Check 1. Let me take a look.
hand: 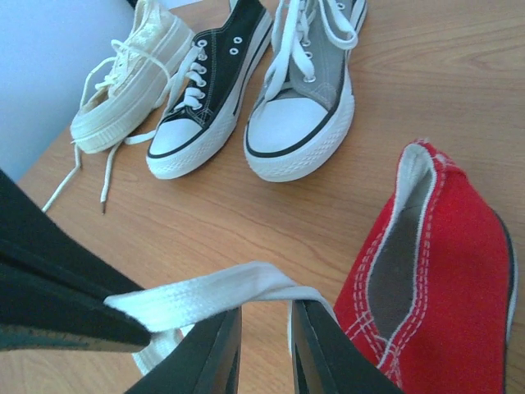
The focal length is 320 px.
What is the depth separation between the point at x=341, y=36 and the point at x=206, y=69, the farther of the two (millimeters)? approximately 78 mm
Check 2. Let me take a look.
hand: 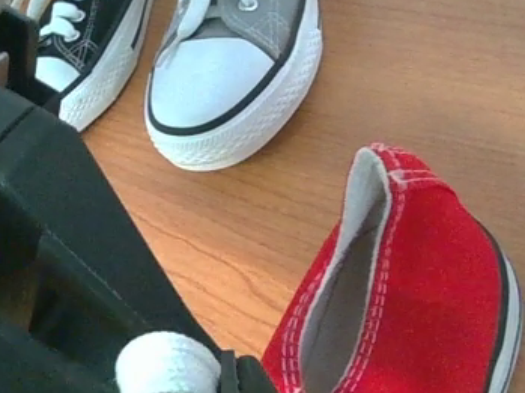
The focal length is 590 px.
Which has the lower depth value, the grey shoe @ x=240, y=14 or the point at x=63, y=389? the point at x=63, y=389
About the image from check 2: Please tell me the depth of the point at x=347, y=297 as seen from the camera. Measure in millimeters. approximately 189 mm
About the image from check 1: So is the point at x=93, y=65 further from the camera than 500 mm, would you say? yep
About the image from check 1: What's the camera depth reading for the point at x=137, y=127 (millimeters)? approximately 438 mm
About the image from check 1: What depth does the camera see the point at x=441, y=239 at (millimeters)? approximately 136 mm
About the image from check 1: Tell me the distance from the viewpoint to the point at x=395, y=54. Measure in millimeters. approximately 281 mm
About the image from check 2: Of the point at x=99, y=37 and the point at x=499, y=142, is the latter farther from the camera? nope
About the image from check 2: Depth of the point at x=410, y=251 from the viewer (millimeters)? approximately 186 mm
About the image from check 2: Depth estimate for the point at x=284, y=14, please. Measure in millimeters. approximately 282 mm
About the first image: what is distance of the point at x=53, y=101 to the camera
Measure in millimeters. approximately 600 mm
